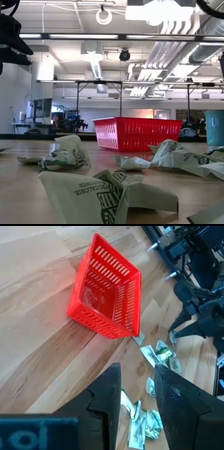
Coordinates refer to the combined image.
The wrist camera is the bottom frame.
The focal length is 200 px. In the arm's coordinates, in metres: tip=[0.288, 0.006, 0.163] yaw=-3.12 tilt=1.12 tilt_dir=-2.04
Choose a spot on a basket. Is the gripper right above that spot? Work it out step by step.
Basket: at (104, 294)
Spot straight below the gripper: (20, 418)
Offset right in the picture ≈ 0.089 m
Offset up in the picture ≈ 0.231 m
Picture right, in the arm's axes = (cos(yaw), sin(yaw)) = (cos(-3.12), sin(-3.12)) = (-1.000, -0.022)
Picture up, in the arm's axes = (-sin(yaw), cos(yaw)) = (0.022, -1.000)
Move = offset right × picture right + offset up × picture up = 0.089 × (-1.000, -0.022) + 0.231 × (0.022, -1.000) = (-0.084, -0.233) m
New position = tip + move = (0.288, 0.006) + (-0.084, -0.233) = (0.204, -0.227) m
Length of the move = √((-0.084)² + (-0.233)²) = 0.248 m
Lined up (within 0.02 m)? 0.248 ≥ 0.02, so no
